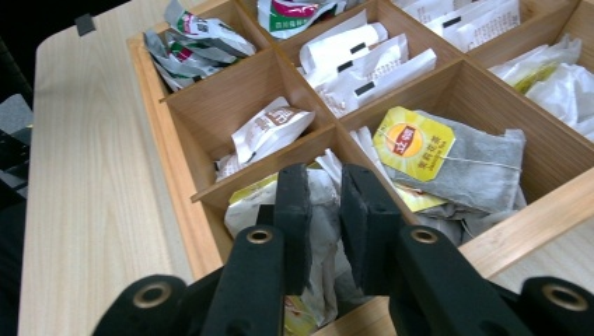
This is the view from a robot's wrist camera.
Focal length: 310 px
1. Checking: how far is the pale tea bag at (322,210) from my camera right now?
A: 264mm
B: 96mm
C: 438mm
D: 159mm
B
2. Is the yellow label at (420,150) or pixel (132,49) the nearer one?
A: the yellow label at (420,150)
B: pixel (132,49)
A
3. At what distance from the camera does pixel (144,248) appear?
A: 51mm
B: 207mm
C: 103mm
D: 25mm
B
4. What's the 3D distance pixel (296,150) to the yellow label at (420,150)?
A: 173mm
B: 98mm
C: 32mm
D: 56mm
D
5. Report the depth value at pixel (59,262).
A: 71mm
B: 214mm
C: 123mm
D: 41mm
B
6. How far away does pixel (296,150) sit from the point where this was shot?
A: 133mm
B: 63mm
C: 91mm
A
7. what depth is pixel (398,167) at
A: 45mm
B: 239mm
C: 78mm
D: 137mm
D
8. what depth is pixel (108,55) at
A: 732mm
B: 340mm
B
